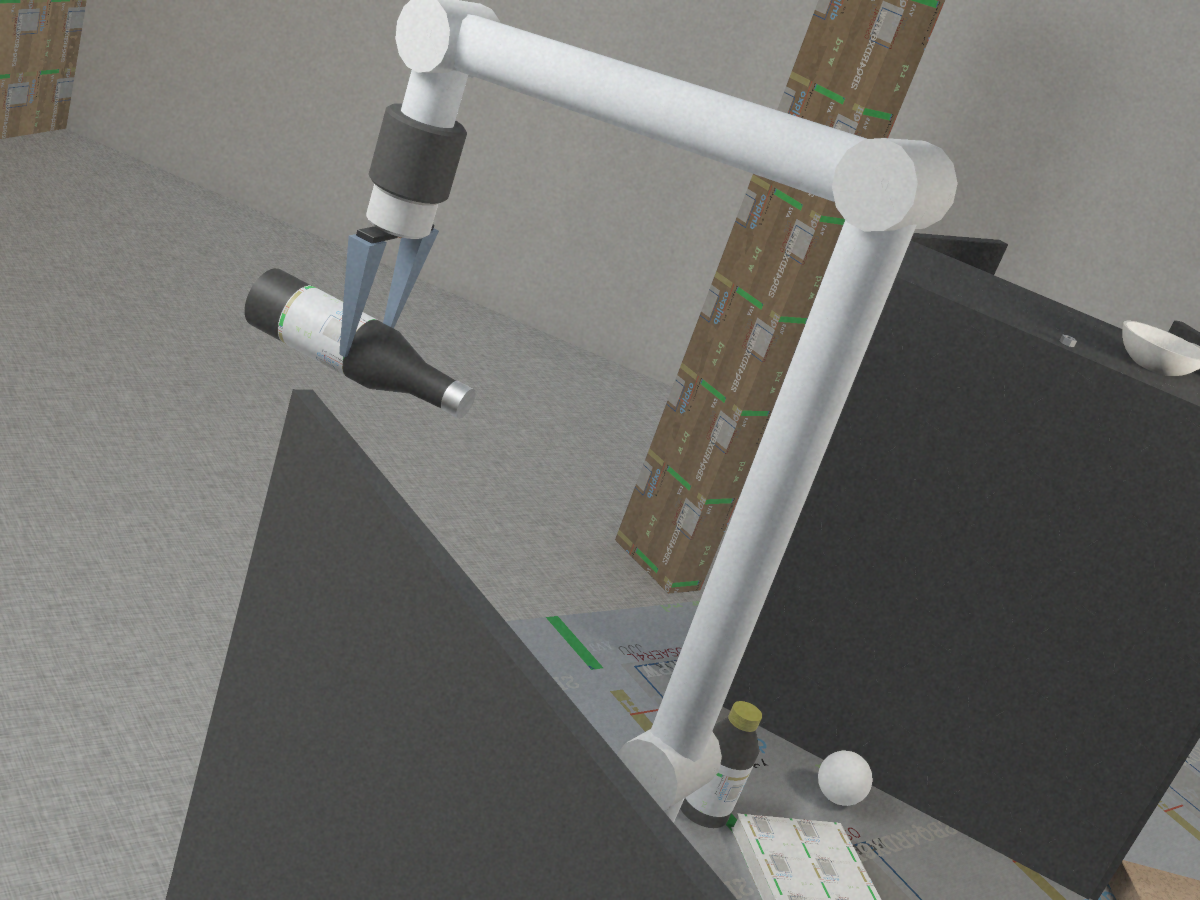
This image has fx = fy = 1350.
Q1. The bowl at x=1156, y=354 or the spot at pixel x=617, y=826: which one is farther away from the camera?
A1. The bowl at x=1156, y=354, I'd say.

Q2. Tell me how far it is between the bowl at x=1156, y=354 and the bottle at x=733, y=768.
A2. The distance is about 1.9 feet.

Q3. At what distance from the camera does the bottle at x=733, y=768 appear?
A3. Looks like 4.3 feet.

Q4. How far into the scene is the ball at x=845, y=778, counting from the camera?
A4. Maybe 4.6 feet.

